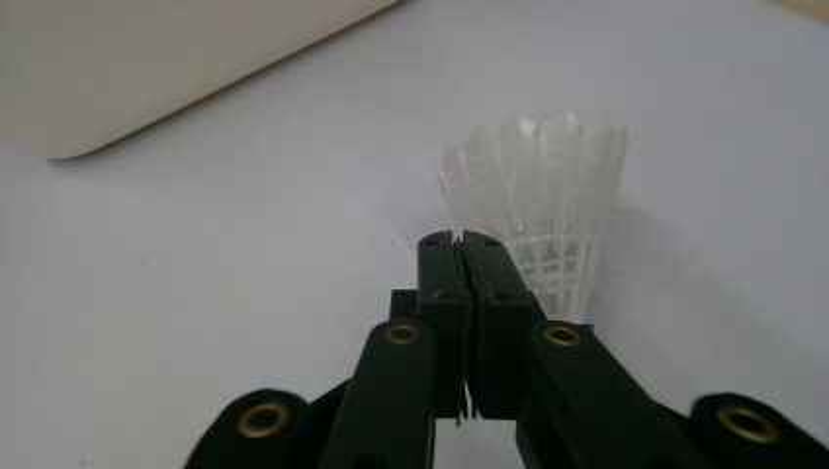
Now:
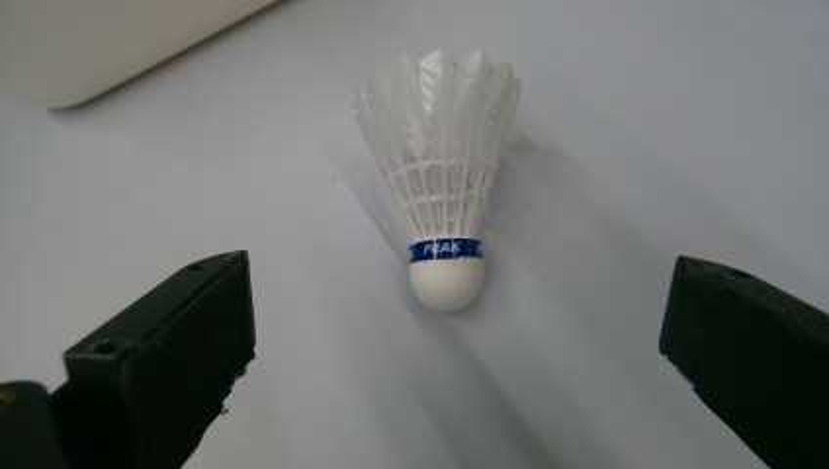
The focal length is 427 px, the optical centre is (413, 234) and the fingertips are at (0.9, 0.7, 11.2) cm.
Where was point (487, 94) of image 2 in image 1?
[607, 162]
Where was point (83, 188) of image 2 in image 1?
[90, 251]
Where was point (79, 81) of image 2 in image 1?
[92, 130]
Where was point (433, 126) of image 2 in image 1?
[552, 196]
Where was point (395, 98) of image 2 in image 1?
[507, 162]
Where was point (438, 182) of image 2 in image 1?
[555, 260]
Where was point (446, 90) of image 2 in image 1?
[571, 157]
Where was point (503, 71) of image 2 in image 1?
[622, 136]
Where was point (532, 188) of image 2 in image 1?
[621, 256]
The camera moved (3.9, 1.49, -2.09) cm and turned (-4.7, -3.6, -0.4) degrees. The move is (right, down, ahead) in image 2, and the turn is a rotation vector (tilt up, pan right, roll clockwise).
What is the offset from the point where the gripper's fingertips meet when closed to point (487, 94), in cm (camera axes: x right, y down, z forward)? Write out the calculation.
Same point in image 1: (607, 162)
Lens distortion: small
Corrected for the turn = (607, 162) rotated by (4.7, 3.6, 0.4) degrees = (645, 124)
Disparity in x = 645 - 487 = 158 px
Pixels from centre = 645 - 413 = 232 px
Depth = (focal length * move right - pixels from centre * move ahead) / disparity = (427 * 3.9 - 232 * (-2.09)) / 158 = (1665.3 - (-484.88)) / 158 = 2150.18 / 158 = 13.6 cm
Right of the camera = (x - centre x) * depth / focal length = (487 - 413) * 13.6 / 427 = 2.4 cm
Down from the camera = (y - centre y) * depth / focal length = (94 - 234) * 13.6 / 427 = -4.5 cm
Offset = (right, down, depth) - fingertips = (2.4, -4.5, 13.6) - (0.9, 0.7, 11.2) = (1.5, -5.2, 2.4) cm
Between the fingers? no
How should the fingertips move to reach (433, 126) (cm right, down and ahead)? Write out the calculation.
Same point in image 1: (552, 196)
Lens distortion: small
Corrected for the turn = (552, 196) rotated by (4.7, 3.6, 0.4) degrees = (584, 160)
Disparity in x = 584 - 433 = 151 px
Pixels from centre = 584 - 413 = 171 px
Depth = (focal length * move right - pixels from centre * move ahead) / disparity = (427 * 3.9 - 171 * (-2.09)) / 151 = (1665.3 - (-357.39)) / 151 = 2022.69 / 151 = 13.4 cm
Right of the camera = (x - centre x) * depth / focal length = (433 - 413) * 13.4 / 427 = 0.6 cm
Down from the camera = (y - centre y) * depth / focal length = (126 - 234) * 13.4 / 427 = -3.4 cm
Offset = (right, down, depth) - fingertips = (0.6, -3.4, 13.4) - (0.9, 0.7, 11.2) = (-0.3, -4.1, 2.2) cm
Between the fingers? no
